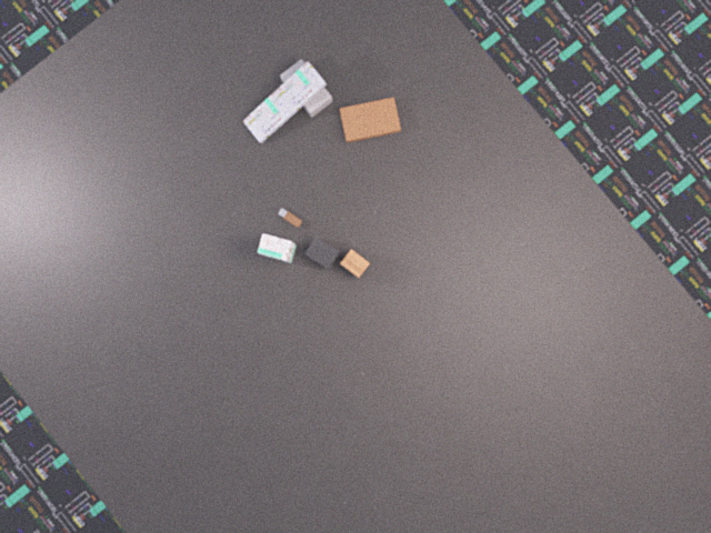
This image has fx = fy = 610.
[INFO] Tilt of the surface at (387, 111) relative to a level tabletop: 0 degrees
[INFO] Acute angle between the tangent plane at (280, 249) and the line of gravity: 90 degrees
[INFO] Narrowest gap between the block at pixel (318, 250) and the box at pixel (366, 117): 18.5 cm
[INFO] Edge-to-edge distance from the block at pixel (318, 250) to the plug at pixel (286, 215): 3.8 cm
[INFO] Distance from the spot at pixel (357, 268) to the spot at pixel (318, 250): 7.6 cm
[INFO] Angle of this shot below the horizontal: 87 degrees
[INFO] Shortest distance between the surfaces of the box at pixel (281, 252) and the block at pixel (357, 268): 8.8 cm
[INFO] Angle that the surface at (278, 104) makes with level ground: 15 degrees
